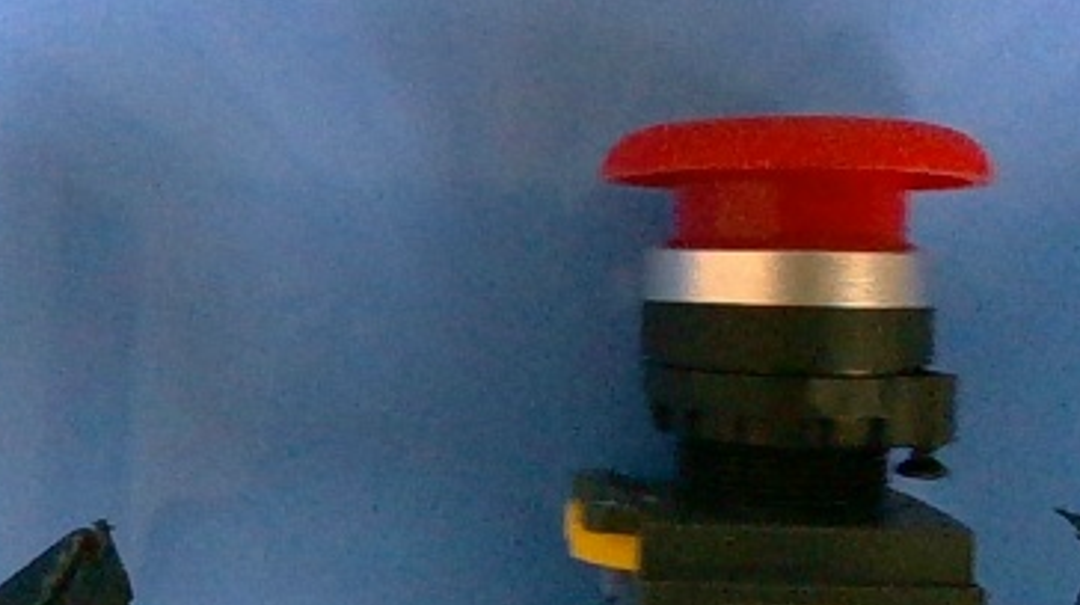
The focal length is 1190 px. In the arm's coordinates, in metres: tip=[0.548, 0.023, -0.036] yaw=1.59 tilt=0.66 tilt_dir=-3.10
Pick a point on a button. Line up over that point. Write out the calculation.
Button: pixel (796, 544)
Where the gripper would land: (572, 532)
Gap right in the picture ~ 0.019 m
Gap up in the picture ~ 0.000 m
Picture right, in the arm's axes = (cos(yaw), sin(yaw)) = (cos(1.59), sin(1.59)) = (-0.019, 1.000)
Picture up, in the arm's axes = (-sin(yaw), cos(yaw)) = (-1.000, -0.019)
Move = gap right * picture right + gap up * picture up = 0.019 * (-0.019, 1.000) + 0.000 * (-1.000, -0.019) = (0.000, 0.019) m
Target = tip + move = (0.548, 0.023) + (0.000, 0.019) = (0.548, 0.042) m
Length of the move = sqrt(0.000**2 + 0.019**2) = 0.019 m
Lined up already (within 0.02 m)? 0.019 < 0.02, so yes
